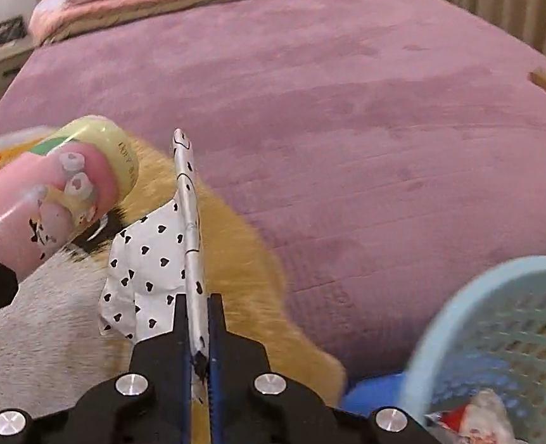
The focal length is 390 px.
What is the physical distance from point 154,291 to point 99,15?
1.47 meters

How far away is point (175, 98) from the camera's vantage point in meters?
0.77

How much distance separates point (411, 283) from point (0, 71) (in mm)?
2112

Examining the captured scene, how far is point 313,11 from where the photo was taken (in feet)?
3.84

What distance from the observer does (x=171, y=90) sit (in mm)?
799

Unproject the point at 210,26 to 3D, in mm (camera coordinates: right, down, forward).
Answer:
(-176, -614, 1108)

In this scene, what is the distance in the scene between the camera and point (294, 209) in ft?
1.74

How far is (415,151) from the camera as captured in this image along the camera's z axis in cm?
61.4

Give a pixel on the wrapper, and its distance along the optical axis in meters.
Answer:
(168, 260), 0.147 meters

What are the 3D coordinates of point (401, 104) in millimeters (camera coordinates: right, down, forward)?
(261, -227, 719)

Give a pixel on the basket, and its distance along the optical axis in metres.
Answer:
(485, 304), 0.234 metres

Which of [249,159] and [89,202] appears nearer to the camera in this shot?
[89,202]

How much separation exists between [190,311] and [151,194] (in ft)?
0.60

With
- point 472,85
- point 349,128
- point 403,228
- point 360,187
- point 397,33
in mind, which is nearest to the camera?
point 403,228

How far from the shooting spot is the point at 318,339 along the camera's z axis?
412 millimetres

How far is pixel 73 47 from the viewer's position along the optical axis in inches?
45.25

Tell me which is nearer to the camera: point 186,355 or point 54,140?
point 186,355

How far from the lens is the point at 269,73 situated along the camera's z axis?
828 mm
